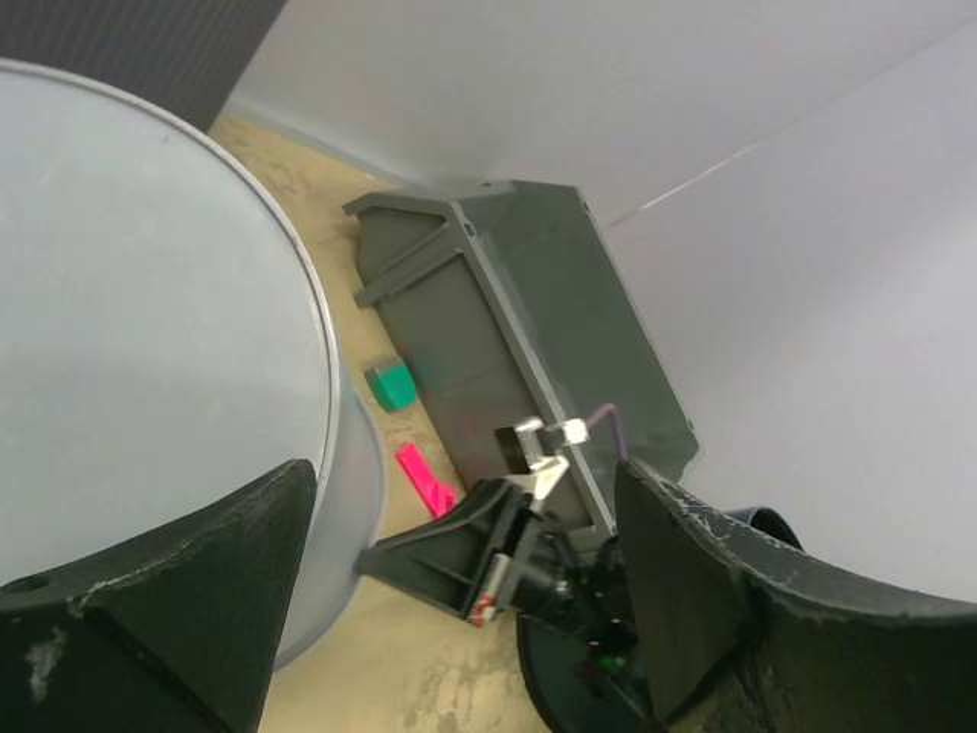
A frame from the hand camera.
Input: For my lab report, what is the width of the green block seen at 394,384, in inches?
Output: Probably around 1.8 in.
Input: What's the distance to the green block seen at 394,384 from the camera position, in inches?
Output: 24.4 in from the camera.
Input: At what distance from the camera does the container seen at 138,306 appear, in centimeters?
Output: Approximately 20.6 cm.
